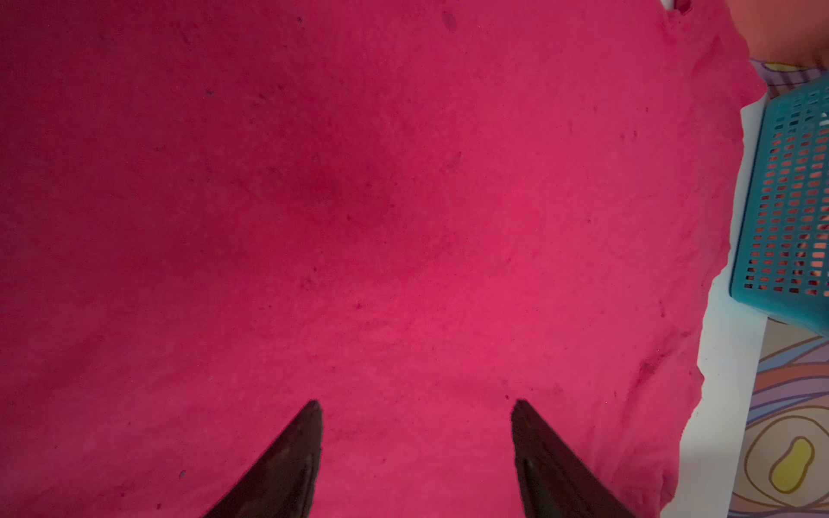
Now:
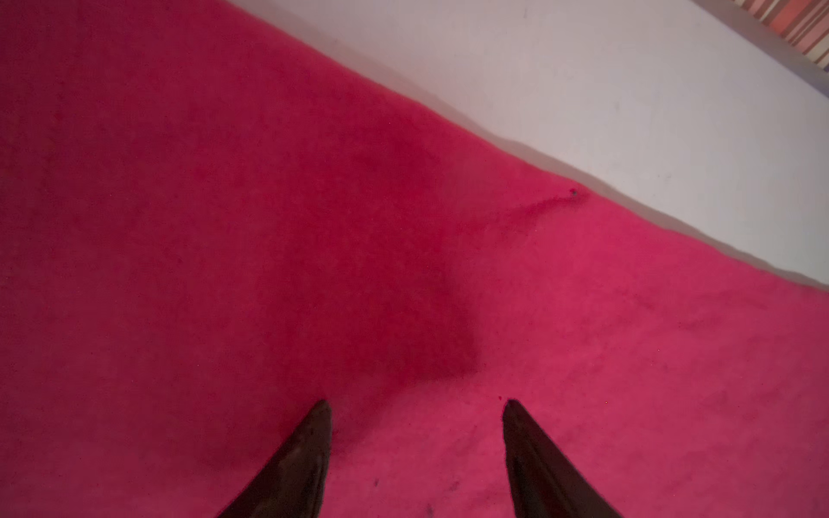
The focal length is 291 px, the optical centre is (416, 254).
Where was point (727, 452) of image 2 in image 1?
[584, 78]
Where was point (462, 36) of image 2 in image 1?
out of view
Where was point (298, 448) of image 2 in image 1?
on the gripper
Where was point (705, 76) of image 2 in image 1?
out of view
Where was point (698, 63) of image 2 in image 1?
out of view
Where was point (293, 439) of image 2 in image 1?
on the gripper
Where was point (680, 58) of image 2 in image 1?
out of view
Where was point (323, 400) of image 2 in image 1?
on the gripper
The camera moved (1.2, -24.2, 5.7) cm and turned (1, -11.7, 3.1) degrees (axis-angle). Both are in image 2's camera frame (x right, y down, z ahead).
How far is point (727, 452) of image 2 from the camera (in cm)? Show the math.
Match in image 1: (584, 78)
Lens distortion: small, but non-square pixels can throw off triangulation
Estimated depth ≈ 15.6 cm
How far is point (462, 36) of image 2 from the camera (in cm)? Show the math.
Match in image 1: out of view, so can't triangulate
Estimated depth ≈ 10.7 cm
